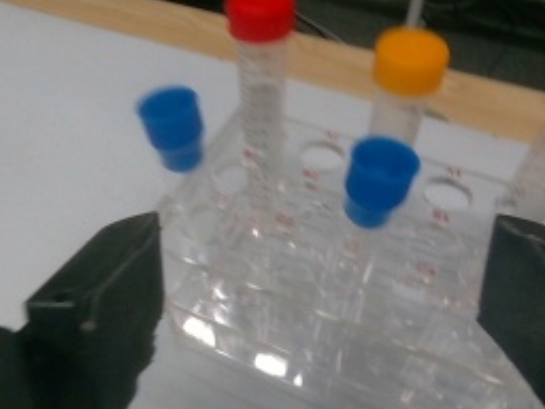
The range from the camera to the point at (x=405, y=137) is 15.0 cm.
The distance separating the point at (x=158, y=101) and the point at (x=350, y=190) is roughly 5.5 cm.
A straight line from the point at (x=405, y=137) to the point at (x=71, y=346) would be 12.0 cm long.
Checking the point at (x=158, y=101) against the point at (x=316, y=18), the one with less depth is the point at (x=158, y=101).
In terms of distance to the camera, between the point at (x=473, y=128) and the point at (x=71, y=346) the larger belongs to the point at (x=473, y=128).
